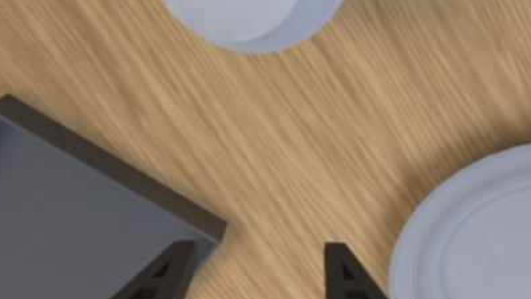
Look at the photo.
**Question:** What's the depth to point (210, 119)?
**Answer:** The camera is 246 mm from point (210, 119).

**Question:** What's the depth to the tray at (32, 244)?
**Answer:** The camera is 284 mm from the tray at (32, 244).

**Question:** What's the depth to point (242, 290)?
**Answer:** The camera is 288 mm from point (242, 290).

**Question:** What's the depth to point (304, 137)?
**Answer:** The camera is 245 mm from point (304, 137).

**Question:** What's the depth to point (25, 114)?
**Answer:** The camera is 245 mm from point (25, 114).

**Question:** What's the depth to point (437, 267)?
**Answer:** The camera is 261 mm from point (437, 267).

